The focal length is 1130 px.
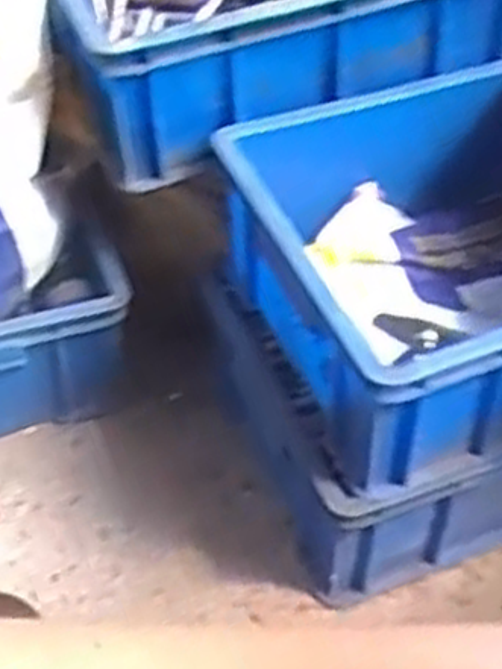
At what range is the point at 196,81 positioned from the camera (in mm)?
868

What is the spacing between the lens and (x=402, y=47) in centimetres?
91.9

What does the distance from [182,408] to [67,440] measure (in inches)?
4.45

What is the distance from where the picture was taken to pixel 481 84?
95.2 cm

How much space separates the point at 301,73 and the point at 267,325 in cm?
20.7

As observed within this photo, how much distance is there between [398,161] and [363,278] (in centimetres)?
10.8

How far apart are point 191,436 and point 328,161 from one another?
271 mm

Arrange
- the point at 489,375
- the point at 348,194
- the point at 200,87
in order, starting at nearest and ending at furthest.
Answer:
1. the point at 489,375
2. the point at 200,87
3. the point at 348,194

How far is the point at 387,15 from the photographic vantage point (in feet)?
2.93

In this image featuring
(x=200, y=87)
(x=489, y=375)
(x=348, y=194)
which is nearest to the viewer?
(x=489, y=375)

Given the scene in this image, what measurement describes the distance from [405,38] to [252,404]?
33.6 cm

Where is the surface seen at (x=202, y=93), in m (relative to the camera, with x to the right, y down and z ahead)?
(-0.038, -0.188, 0.878)

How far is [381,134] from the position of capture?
3.121 feet

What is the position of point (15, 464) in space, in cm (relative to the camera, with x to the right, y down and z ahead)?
(-21.2, 11.8, 103.3)

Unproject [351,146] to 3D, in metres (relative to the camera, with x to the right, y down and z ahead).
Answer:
(0.085, -0.159, 0.950)

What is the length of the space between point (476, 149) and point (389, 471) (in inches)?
12.60

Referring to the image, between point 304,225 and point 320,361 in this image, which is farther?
point 304,225

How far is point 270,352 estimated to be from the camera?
3.145ft

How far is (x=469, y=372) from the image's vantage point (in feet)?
2.45

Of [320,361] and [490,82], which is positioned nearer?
[320,361]

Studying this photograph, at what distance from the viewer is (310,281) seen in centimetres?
82.0

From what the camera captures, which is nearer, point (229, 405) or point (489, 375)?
point (489, 375)

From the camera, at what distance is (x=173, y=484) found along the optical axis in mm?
1018
